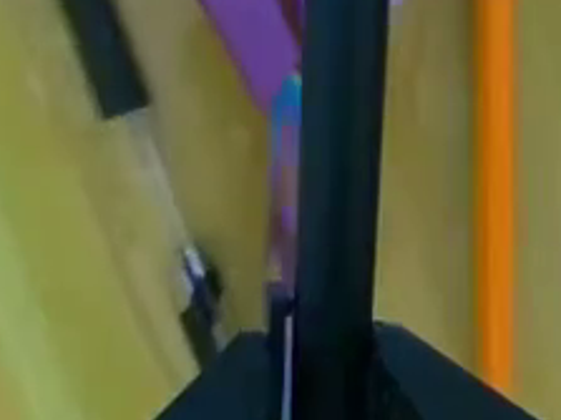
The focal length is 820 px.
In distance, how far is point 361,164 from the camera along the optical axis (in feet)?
0.30

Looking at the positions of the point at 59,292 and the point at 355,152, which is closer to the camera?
the point at 355,152

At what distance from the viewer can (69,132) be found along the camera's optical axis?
169 mm

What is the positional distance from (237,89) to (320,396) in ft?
0.28

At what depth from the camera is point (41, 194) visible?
17.2 cm

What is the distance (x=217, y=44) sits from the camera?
166 mm

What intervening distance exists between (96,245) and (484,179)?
0.269 ft

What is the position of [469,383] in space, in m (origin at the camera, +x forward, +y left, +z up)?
(0.087, -0.020, -0.018)

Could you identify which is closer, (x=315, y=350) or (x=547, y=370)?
(x=315, y=350)

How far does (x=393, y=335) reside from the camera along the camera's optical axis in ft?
0.33

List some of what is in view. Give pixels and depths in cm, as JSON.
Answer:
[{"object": "black pen", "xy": [343, 64], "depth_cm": 9.0}]

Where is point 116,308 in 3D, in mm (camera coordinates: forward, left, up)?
(176, 36, -22)

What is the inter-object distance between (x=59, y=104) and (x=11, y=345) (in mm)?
56

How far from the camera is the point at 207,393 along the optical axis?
0.271ft

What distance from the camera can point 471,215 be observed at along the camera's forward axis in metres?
0.18

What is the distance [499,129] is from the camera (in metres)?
0.17

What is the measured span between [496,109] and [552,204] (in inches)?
1.01
